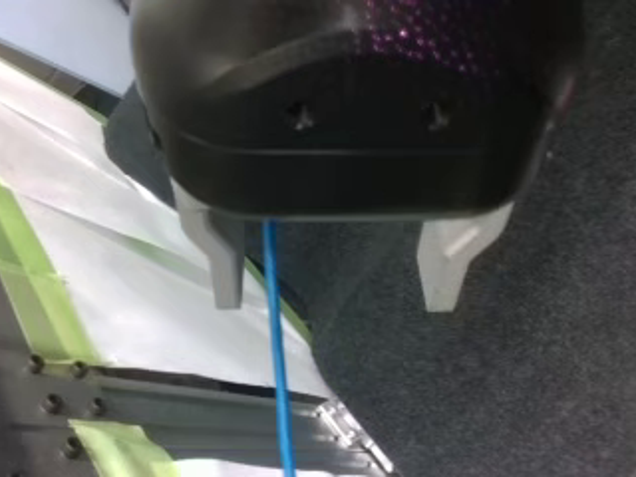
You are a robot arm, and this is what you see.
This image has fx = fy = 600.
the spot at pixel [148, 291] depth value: 0.53 m
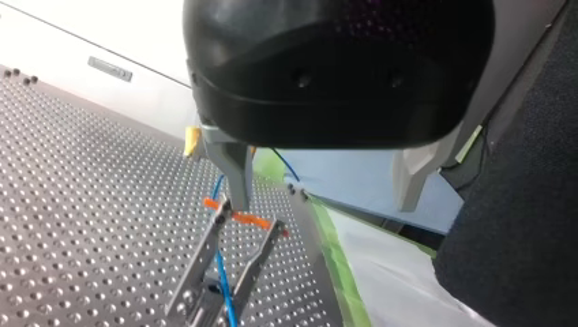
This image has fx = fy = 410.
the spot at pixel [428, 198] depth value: 1.11 m
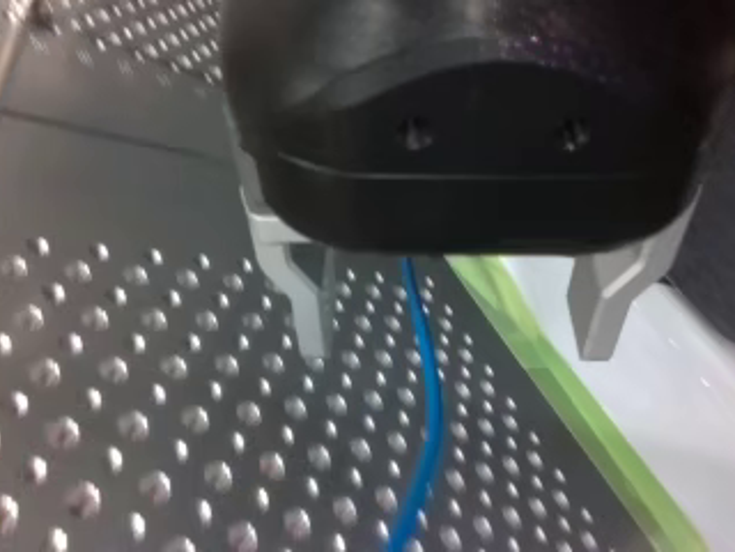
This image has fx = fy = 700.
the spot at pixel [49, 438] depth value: 0.19 m
